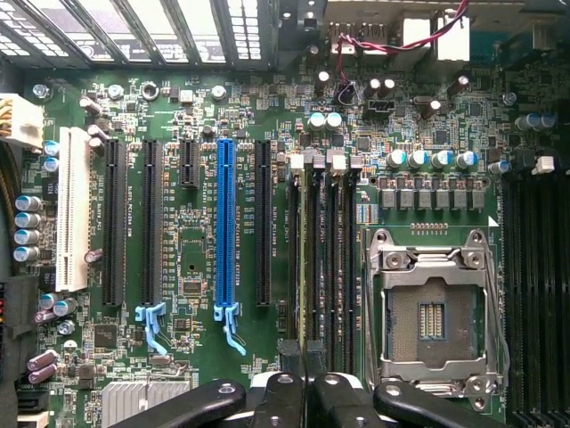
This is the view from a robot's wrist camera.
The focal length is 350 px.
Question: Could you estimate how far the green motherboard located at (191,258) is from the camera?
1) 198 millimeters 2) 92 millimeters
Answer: 1

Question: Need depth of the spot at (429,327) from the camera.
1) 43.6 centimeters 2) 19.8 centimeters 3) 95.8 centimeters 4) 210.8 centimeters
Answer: 2

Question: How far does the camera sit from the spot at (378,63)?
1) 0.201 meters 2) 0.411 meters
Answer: 1

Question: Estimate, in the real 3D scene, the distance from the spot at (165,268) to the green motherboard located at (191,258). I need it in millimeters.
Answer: 16 millimeters

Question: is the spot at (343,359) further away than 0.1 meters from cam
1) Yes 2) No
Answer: 1

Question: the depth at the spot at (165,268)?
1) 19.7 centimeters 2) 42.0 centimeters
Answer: 1

